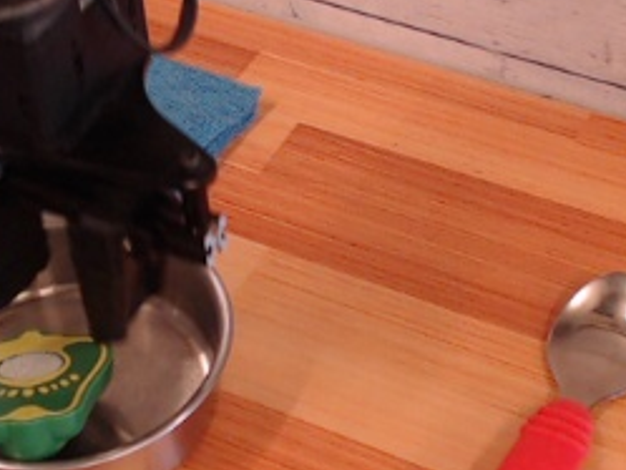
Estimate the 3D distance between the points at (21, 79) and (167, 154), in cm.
3.8
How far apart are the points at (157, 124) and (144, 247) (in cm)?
3.3
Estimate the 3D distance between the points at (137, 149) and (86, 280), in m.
0.04
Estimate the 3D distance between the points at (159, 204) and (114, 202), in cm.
1.2
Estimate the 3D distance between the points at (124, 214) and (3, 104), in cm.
3.9
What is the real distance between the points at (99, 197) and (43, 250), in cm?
6.5
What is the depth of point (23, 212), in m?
0.42
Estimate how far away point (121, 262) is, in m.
0.38
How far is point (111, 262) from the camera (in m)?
0.38
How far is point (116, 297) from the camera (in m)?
0.39
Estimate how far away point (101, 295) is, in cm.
38.9
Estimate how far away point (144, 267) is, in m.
0.41
